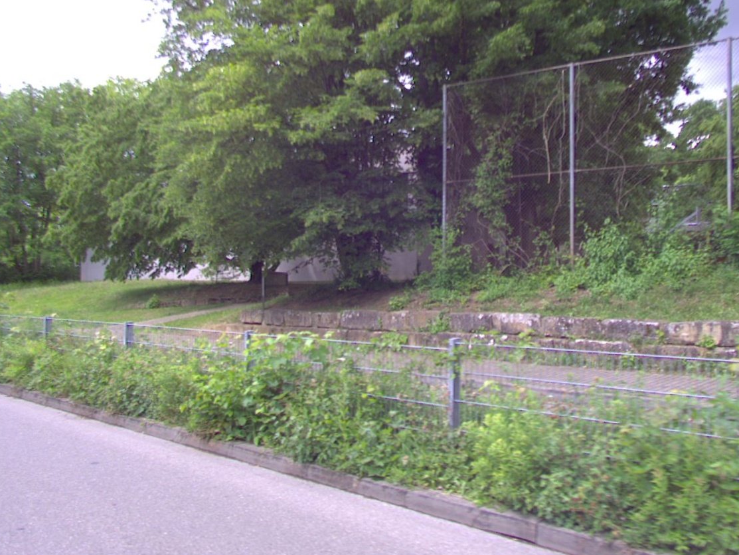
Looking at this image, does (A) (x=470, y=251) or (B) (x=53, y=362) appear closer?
(B) (x=53, y=362)

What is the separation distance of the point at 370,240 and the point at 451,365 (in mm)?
5985

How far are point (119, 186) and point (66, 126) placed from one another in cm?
2635

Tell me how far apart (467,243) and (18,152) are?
42.0m

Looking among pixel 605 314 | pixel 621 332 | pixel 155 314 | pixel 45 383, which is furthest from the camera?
pixel 155 314

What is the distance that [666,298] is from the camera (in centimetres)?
1077

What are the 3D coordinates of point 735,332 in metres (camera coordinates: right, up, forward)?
(5.09, -0.74, 8.87)

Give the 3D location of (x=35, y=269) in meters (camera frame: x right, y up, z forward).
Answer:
(-24.59, 0.59, 50.90)

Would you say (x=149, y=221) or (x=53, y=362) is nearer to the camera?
(x=53, y=362)

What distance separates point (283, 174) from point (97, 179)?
59.5 feet

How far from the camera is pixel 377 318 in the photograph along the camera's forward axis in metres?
13.9

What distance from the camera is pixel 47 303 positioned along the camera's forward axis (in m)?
36.8

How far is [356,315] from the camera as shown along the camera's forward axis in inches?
566

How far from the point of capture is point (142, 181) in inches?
1117

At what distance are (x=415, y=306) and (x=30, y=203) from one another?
1661 inches

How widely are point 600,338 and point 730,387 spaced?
2304 millimetres

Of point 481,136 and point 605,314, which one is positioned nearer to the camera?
point 605,314

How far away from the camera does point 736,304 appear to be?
9881mm

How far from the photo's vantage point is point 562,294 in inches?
473

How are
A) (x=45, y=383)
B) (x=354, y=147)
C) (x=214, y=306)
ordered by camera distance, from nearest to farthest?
1. (x=45, y=383)
2. (x=354, y=147)
3. (x=214, y=306)

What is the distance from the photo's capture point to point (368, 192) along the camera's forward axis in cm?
1572

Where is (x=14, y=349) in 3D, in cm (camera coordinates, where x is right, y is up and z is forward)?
(-535, -106, 1046)

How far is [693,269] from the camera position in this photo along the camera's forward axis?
1096 centimetres
